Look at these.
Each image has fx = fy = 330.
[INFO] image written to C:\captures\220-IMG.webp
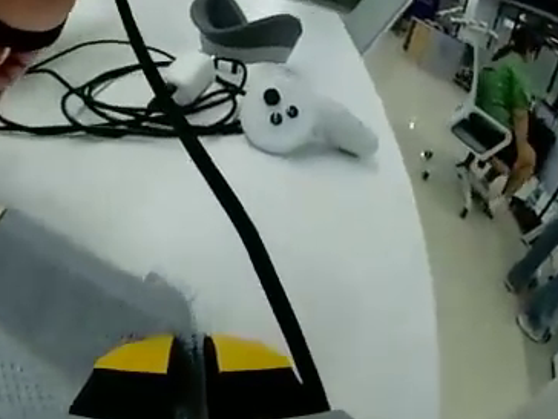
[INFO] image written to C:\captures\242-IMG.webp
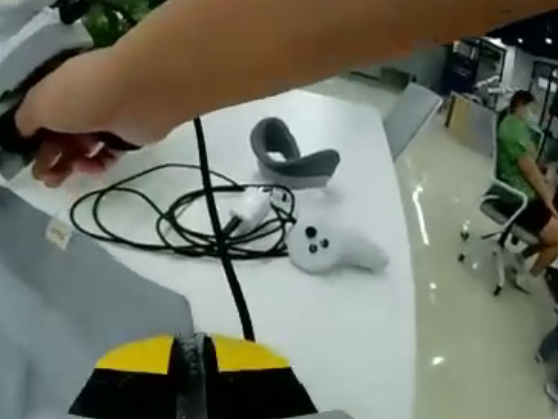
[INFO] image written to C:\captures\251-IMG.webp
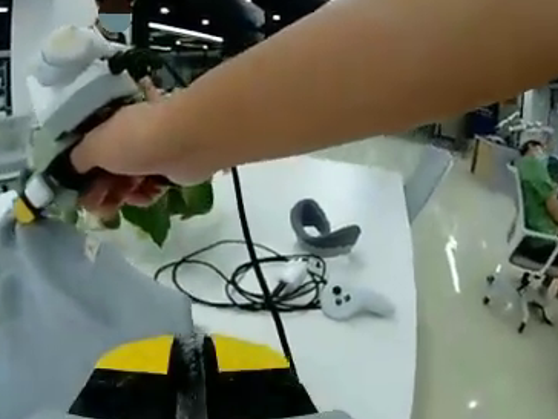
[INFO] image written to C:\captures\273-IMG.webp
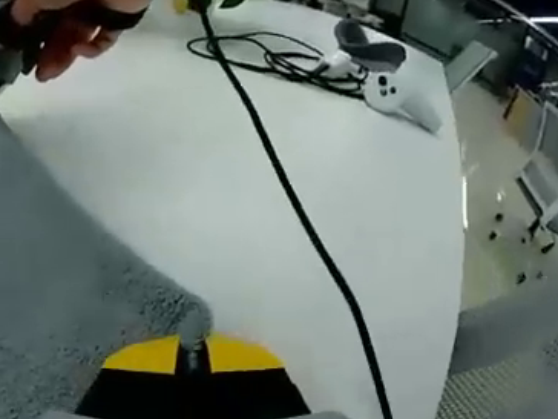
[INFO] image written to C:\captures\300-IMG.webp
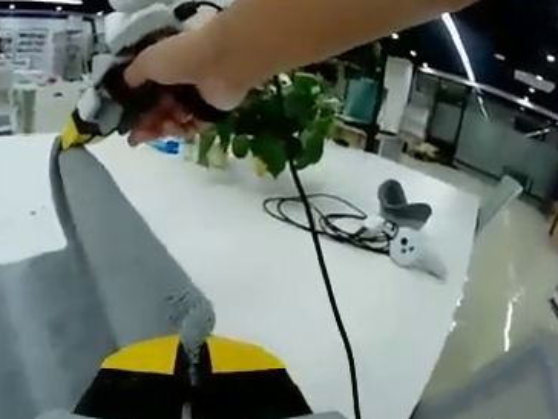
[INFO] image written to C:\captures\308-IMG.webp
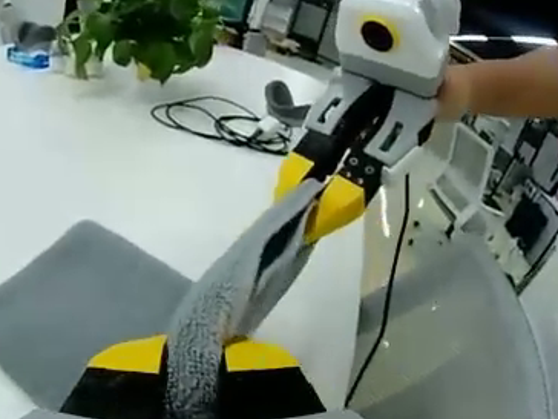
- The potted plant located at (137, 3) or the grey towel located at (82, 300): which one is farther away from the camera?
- Of the two, the potted plant located at (137, 3) and the grey towel located at (82, 300), the farther is the potted plant.
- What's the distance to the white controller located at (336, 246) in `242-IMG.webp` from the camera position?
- The white controller located at (336, 246) in `242-IMG.webp` appears at a camera distance of 0.38 m.
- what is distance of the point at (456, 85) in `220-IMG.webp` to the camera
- By my estimate, the point at (456, 85) in `220-IMG.webp` is 4.62 m from the camera.
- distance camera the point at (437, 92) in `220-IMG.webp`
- Measured from the camera, the point at (437, 92) in `220-IMG.webp` is 3.80 m away.
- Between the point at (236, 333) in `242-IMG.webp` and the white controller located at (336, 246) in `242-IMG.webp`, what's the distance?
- As the crow flies, the point at (236, 333) in `242-IMG.webp` to the white controller located at (336, 246) in `242-IMG.webp` is 0.16 m.
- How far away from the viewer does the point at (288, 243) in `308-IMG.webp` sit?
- In camera coordinates, the point at (288, 243) in `308-IMG.webp` has a depth of 0.17 m.
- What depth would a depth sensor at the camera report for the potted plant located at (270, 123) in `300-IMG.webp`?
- Measured from the camera, the potted plant located at (270, 123) in `300-IMG.webp` is 0.72 m away.
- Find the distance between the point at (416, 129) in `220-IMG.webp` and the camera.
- The z-distance from the camera to the point at (416, 129) in `220-IMG.webp` is 2.59 m.
